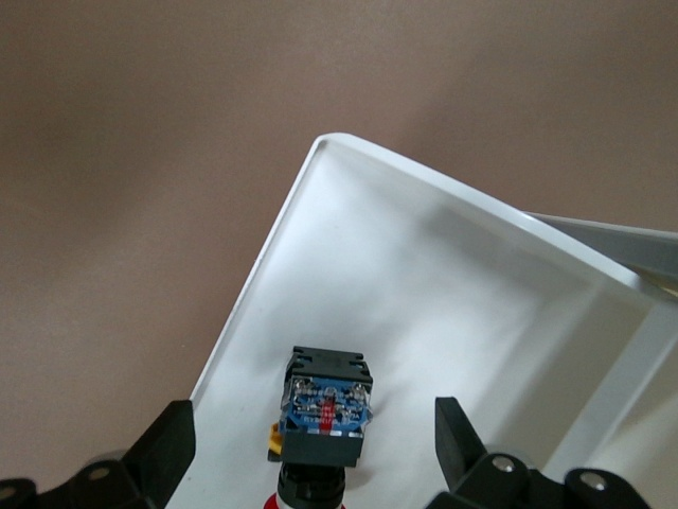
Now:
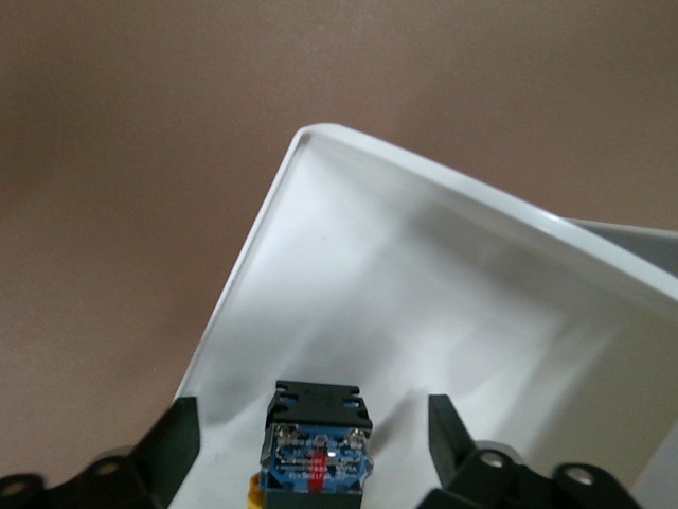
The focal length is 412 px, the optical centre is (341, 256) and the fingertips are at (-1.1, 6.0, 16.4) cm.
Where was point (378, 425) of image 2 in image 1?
[378, 386]
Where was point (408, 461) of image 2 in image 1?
[402, 418]
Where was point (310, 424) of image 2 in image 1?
[322, 377]
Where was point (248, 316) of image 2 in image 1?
[271, 292]
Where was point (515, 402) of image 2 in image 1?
[499, 371]
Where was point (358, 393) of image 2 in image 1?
[362, 359]
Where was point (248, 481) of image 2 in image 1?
[270, 427]
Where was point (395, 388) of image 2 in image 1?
[396, 358]
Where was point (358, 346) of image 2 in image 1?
[363, 318]
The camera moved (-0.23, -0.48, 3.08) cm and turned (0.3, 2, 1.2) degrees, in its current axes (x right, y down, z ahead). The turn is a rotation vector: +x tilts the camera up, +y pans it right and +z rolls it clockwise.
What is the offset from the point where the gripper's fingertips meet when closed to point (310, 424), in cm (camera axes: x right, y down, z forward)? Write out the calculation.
Same point in image 1: (322, 377)
Lens distortion: small
Corrected for the turn = (322, 377) rotated by (-0.3, -2, -1.2) degrees = (310, 380)
Disparity in y = 380 - 424 = -44 px
Pixels from centre = 380 - 256 = 124 px
Depth = (focal length * move down - pixels from centre * move ahead) / disparity = (412 * (-0.48) - 124 * 3.08) / (-44) = (-197.76 - 381.92) / (-44) = -579.68 / (-44) = 13.2 cm
Right of the camera = (x - centre x) * depth / focal length = (310 - 341) * 13.2 / 412 = -1.0 cm
Down from the camera = (y - centre y) * depth / focal length = (424 - 256) * 13.2 / 412 = 5.4 cm
From the fingertips = (right, down, depth) - fingertips = (-1.0, 5.4, 13.2) - (-1.1, 6.0, 16.4) = (0.1, -0.6, -3.2) cm
Between the fingers? maybe
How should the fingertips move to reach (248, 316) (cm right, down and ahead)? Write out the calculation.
Same point in image 1: (271, 292)
Lens distortion: small
Corrected for the turn = (271, 292) rotated by (-0.3, -2, -1.2) degrees = (257, 296)
Disparity in y = 296 - 316 = -20 px
Pixels from centre = 296 - 256 = 40 px
Depth = (focal length * move down - pixels from centre * move ahead) / disparity = (412 * (-0.48) - 40 * 3.08) / (-20) = (-197.76 - 123.2) / (-20) = -320.96 / (-20) = 16.0 cm
Right of the camera = (x - centre x) * depth / focal length = (248 - 341) * 16.0 / 412 = -3.6 cm
Down from the camera = (y - centre y) * depth / focal length = (316 - 256) * 16.0 / 412 = 2.3 cm
From the fingertips = (right, down, depth) - fingertips = (-3.6, 2.3, 16.0) - (-1.1, 6.0, 16.4) = (-2.5, -3.7, -0.4) cm
Between the fingers? no
